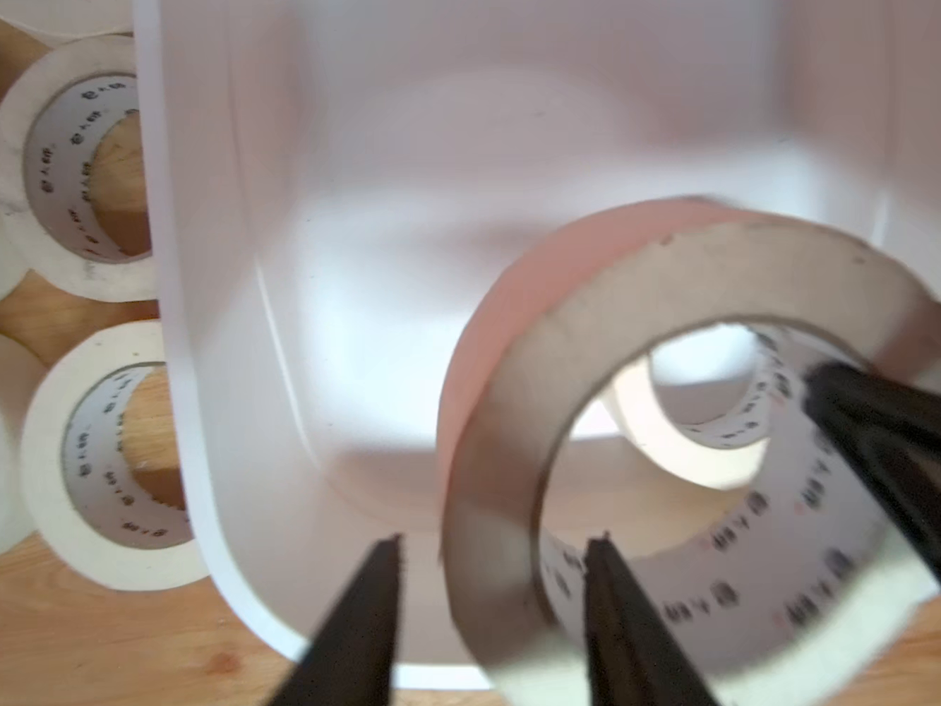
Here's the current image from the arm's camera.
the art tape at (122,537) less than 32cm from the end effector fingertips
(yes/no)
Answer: Yes
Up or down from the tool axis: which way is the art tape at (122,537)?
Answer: Down
